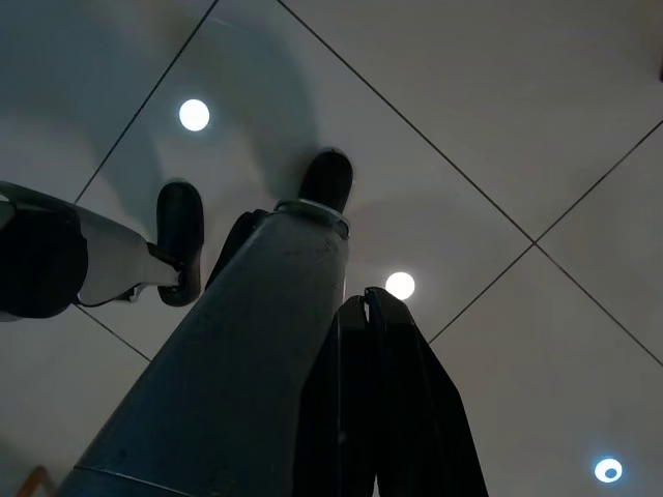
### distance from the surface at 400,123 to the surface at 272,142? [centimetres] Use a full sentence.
The estimated distance from the surface at 272,142 to the surface at 400,123 is 17.8cm.

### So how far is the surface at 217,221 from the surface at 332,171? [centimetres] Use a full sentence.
The direct distance between the surface at 217,221 and the surface at 332,171 works out to 18.6cm.

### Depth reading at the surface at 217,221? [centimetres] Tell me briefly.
The surface at 217,221 appears at a camera distance of 61.7cm.

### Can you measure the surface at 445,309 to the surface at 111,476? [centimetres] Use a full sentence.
The real-world distance between the surface at 445,309 and the surface at 111,476 is approximately 59.7cm.

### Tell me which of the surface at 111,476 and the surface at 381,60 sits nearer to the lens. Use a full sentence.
Of the surface at 111,476 and the surface at 381,60, the one in front from the camera's view is the surface at 111,476.

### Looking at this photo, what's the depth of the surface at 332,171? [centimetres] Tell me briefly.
The camera depth at the surface at 332,171 is 57.2cm.

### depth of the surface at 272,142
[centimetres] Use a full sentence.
As far as I can tell, the surface at 272,142 is 58.8cm from the camera.

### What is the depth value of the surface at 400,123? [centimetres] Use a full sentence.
The camera sees the surface at 400,123 at a depth of 57.9cm.

